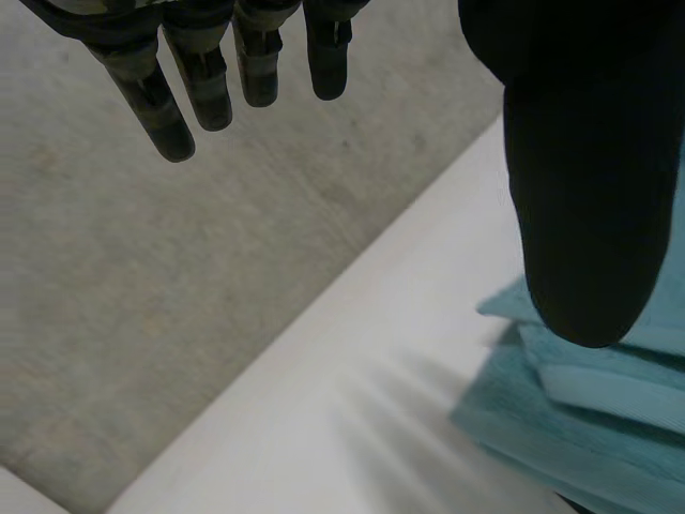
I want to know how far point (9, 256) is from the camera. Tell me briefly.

The depth is 54.8 cm.

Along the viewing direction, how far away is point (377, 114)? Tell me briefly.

Looks like 70.8 cm.

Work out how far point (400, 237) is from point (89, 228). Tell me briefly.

It's about 44.3 cm.

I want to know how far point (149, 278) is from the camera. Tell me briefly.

60.6 cm, roughly.

